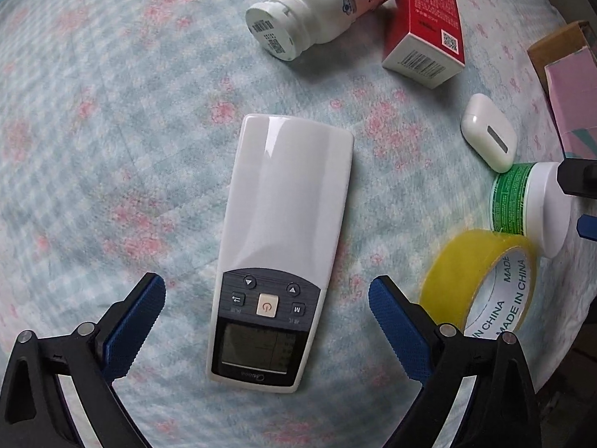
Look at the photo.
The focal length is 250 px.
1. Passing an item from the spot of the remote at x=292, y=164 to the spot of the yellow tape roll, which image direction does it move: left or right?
right
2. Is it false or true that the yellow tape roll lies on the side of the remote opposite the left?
true
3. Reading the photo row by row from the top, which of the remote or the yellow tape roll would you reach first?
the remote
